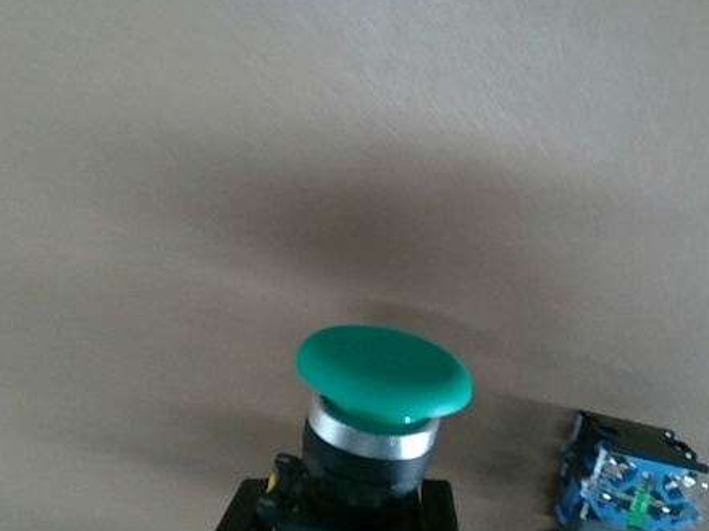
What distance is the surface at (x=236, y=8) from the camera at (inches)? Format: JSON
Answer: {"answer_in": 7.3}
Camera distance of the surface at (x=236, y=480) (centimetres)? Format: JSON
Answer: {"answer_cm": 22.0}
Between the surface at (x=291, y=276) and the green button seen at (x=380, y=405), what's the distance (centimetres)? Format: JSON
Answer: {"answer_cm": 8.2}
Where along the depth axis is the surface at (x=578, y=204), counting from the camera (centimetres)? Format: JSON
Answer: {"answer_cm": 18.7}
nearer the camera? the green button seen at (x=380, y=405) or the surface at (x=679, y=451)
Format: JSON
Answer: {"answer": "green button seen at (x=380, y=405)"}
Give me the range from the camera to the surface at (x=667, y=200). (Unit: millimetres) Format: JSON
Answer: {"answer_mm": 184}
